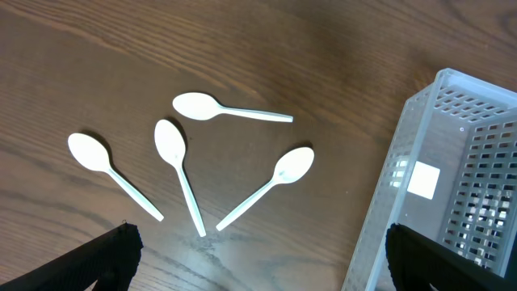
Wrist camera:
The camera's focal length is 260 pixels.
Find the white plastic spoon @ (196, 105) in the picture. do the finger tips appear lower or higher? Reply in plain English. The finger tips are lower in the picture.
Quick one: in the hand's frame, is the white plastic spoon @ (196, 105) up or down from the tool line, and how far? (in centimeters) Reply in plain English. In the gripper's own frame, the vertical correction needed to align with the white plastic spoon @ (196, 105) is 4.0 centimeters down.
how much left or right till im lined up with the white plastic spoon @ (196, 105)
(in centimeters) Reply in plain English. Laterally, the white plastic spoon @ (196, 105) lies away from the gripper tips by 9.0 centimeters to the left.
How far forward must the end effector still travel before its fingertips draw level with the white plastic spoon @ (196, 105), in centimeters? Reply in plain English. The approach depth from the fingertips to the white plastic spoon @ (196, 105) is about 28.6 centimeters.
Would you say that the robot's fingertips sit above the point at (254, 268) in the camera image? Yes.
